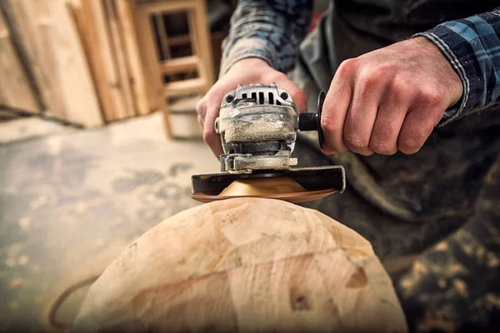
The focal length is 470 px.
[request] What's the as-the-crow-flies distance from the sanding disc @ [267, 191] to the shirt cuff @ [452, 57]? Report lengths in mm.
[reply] The distance is about 226 millimeters.
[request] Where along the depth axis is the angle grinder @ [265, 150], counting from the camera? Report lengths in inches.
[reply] Maybe 17.0 inches.
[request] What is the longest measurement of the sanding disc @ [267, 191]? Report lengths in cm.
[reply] I'd guess 12.5 centimeters.
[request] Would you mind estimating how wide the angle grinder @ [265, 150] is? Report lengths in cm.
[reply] About 12.9 centimeters, judging by the image.
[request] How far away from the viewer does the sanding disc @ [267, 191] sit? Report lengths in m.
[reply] Roughly 0.423 meters.
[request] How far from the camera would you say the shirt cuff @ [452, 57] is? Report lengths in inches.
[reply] 18.2 inches or so.
